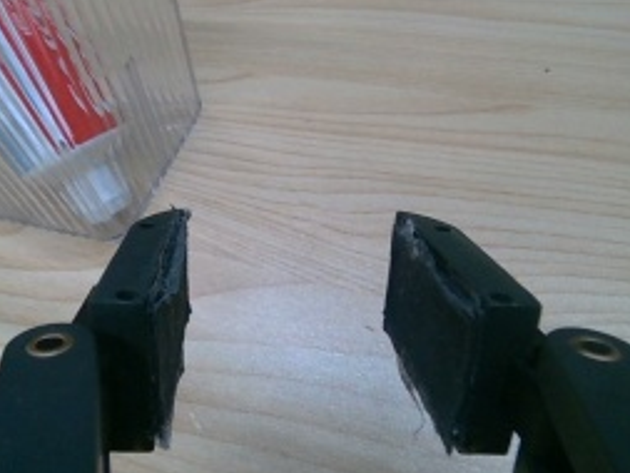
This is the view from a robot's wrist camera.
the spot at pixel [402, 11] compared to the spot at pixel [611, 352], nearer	spot at pixel [611, 352]
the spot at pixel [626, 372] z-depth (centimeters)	7.0
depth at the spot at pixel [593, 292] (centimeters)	16.6
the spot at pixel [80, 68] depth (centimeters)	14.4
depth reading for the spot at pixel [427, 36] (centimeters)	24.5
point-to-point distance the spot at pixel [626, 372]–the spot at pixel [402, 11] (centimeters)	22.4
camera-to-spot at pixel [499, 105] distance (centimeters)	21.5
